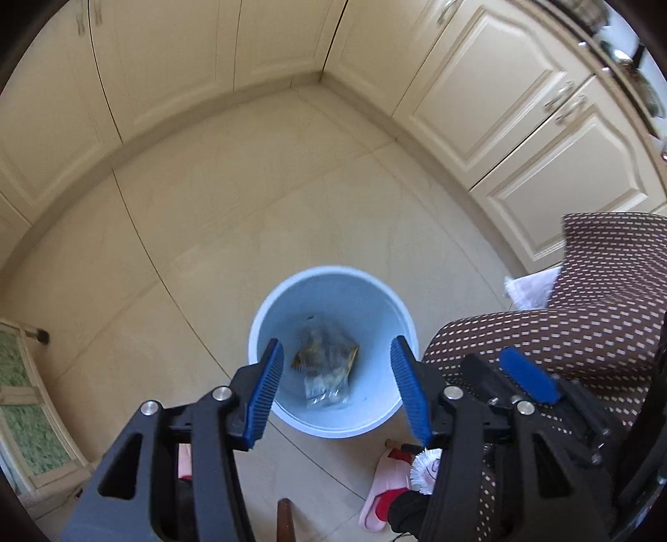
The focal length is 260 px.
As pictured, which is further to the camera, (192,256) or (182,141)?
(182,141)

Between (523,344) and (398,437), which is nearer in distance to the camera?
(523,344)

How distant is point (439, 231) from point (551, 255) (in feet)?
1.416

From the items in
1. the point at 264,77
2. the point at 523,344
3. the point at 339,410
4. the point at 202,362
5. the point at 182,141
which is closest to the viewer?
the point at 523,344

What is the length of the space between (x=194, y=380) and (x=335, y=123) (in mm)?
925

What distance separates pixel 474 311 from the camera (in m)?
0.737

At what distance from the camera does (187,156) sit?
0.624 meters

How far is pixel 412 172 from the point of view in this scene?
851 mm

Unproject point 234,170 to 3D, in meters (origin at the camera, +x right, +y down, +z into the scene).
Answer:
(-0.295, -0.309, 0.654)

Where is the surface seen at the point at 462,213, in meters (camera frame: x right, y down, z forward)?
(0.470, -0.240, 0.863)

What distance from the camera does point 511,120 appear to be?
510 mm

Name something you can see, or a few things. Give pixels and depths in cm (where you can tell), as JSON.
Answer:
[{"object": "pink slipper", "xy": [390, 475], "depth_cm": 47.1}, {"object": "light blue round bin", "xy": [267, 321], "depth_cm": 33.8}, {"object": "brown polka-dot cloth", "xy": [584, 299]}]

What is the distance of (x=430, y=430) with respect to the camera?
0.060 m

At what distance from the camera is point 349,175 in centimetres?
75.8

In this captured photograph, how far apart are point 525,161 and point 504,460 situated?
2.730 ft

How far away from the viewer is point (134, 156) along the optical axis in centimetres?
56.8

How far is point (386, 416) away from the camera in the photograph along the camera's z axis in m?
0.319

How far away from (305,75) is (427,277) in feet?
3.089
